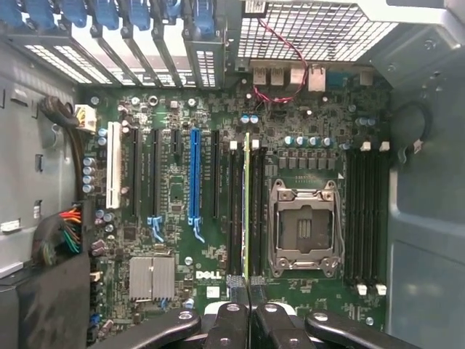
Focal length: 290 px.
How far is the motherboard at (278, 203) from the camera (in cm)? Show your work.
Real size: about 30.6 cm
Edges: (96, 206), (386, 202)
Apparent size = sqrt((386 - 96)^2 + (206 - 202)^2) = 290 px
Depth = focal length * real size / apparent size = 290 * 30.6 / 290 = 30.6 cm
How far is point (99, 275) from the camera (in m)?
0.295
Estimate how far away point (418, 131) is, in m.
0.264
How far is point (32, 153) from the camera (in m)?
0.228
